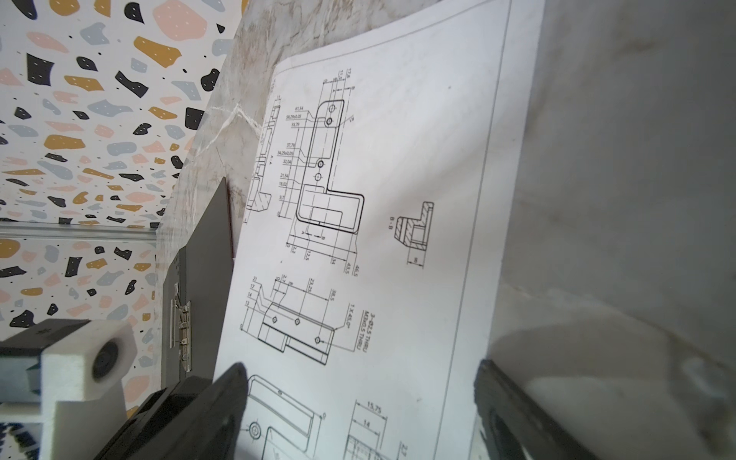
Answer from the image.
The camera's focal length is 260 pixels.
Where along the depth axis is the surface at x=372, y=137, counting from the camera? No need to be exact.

about 14 centimeters

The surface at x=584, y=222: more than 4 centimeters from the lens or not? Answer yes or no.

yes

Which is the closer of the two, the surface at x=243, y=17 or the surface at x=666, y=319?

the surface at x=666, y=319

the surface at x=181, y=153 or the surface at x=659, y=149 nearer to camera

the surface at x=659, y=149

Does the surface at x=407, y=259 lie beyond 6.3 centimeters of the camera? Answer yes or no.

yes

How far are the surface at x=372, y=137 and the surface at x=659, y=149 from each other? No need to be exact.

about 11 centimeters

